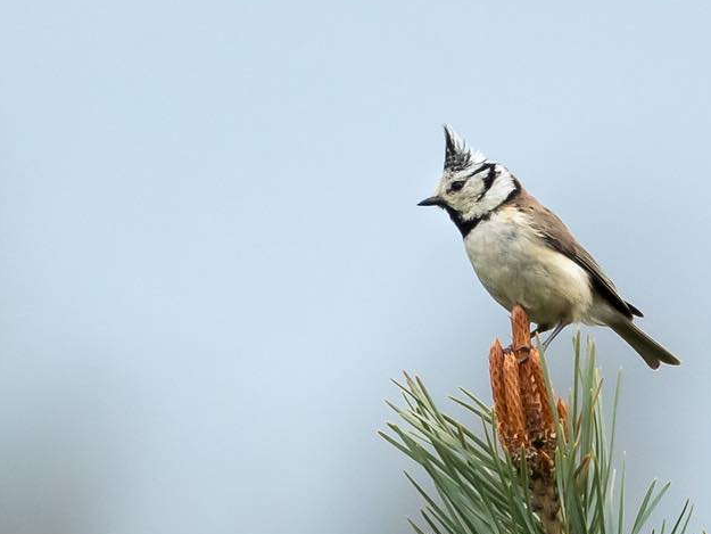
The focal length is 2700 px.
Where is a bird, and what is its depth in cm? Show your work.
Position in the image: (531, 253)
Endpoints: (443, 166), (658, 367)
Span in pixels = √((658 − 443)² + (367 − 166)²) = 294 px
Physical span ≈ 10.3 cm
Distance from the camera = focal length × physical span ÷ span in pixels = 2700 × 10.3 ÷ 294 = 94.6 cm
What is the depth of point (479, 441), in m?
0.600
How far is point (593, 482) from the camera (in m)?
0.597
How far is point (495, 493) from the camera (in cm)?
59.7
